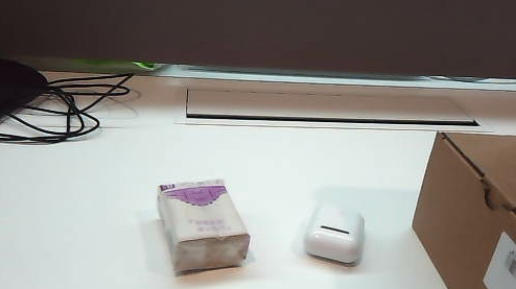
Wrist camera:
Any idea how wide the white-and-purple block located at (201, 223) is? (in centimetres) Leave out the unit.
5.4

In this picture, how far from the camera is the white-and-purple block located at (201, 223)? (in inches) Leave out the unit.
12.8

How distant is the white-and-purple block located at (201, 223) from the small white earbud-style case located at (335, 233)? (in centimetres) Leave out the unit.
9.6

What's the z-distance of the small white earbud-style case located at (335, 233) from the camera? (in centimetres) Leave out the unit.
34.1

